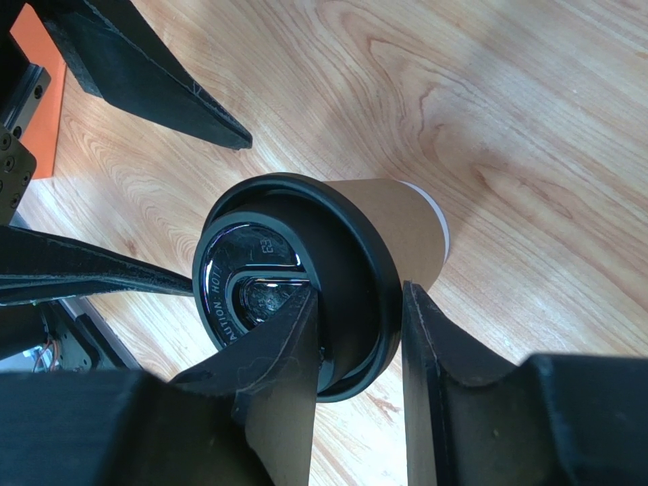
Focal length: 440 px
Operator: how far is the spot at (574, 237) from the spot at (362, 42) in real life
Robot: 14.0 cm
Operator: how far is the spot at (274, 53) from the spot at (404, 28) in real life
Robot: 8.4 cm
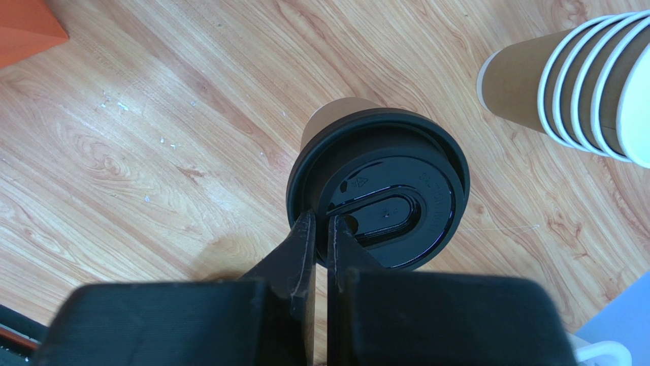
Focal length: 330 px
Operator: how far is the spot at (144, 210) from the spot at (306, 182) in real life
Robot: 20.7 cm
Operator: how far is the spot at (254, 62) from the spot at (487, 82) in real life
Robot: 20.6 cm
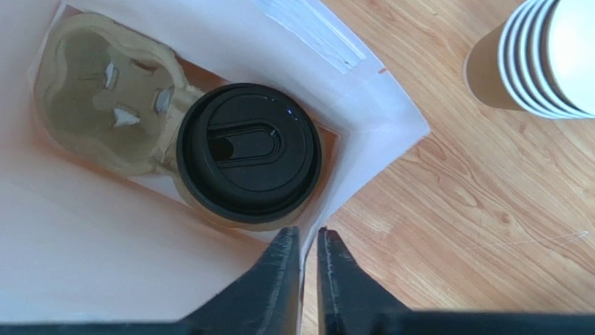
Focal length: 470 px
Operator: how far is the spot at (497, 297) from the spot at (565, 171) in real life
Robot: 13.3 cm
Operator: how far is the spot at (242, 171) from the spot at (159, 38) in real life
Robot: 11.6 cm
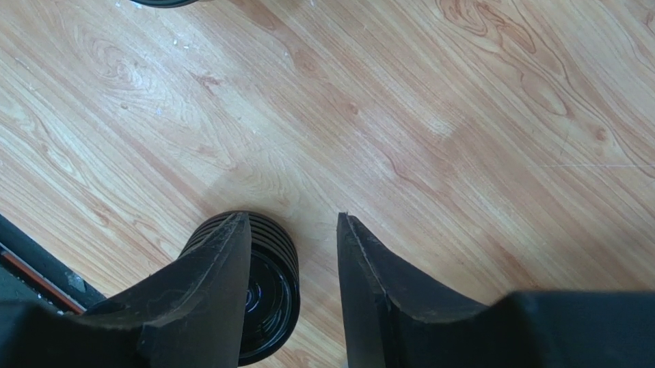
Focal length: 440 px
Operator: how far is the spot at (195, 69) from the spot at (336, 49) in real life
Robot: 10.6 cm
Operator: how far is the spot at (315, 188) from the spot at (7, 284) in real life
Robot: 28.4 cm
